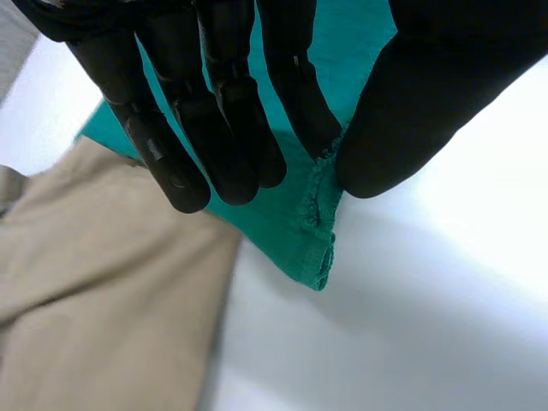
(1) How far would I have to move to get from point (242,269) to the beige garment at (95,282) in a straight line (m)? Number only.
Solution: 0.109
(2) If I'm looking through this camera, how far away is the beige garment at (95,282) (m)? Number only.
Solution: 0.224
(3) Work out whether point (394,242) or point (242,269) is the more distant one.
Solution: point (242,269)
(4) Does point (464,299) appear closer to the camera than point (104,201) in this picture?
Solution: Yes
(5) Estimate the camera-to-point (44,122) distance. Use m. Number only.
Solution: 0.497
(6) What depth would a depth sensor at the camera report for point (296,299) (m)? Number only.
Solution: 0.172
